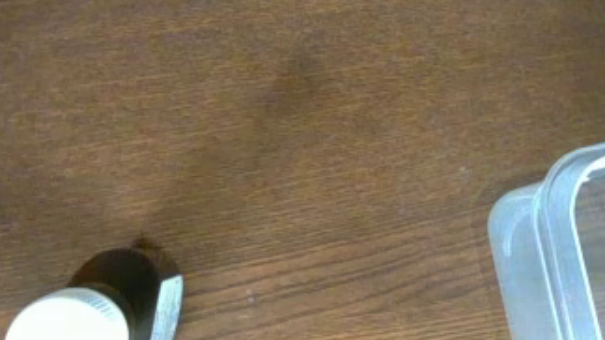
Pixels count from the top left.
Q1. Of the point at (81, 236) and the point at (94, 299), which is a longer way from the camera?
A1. the point at (81, 236)

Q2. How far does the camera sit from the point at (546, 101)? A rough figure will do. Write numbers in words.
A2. thirty centimetres

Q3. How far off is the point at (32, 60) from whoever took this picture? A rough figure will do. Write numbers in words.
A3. twenty-nine centimetres

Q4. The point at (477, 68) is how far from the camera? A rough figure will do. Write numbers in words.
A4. thirty centimetres

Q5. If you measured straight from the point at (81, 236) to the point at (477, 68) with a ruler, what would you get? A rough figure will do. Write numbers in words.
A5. twenty centimetres

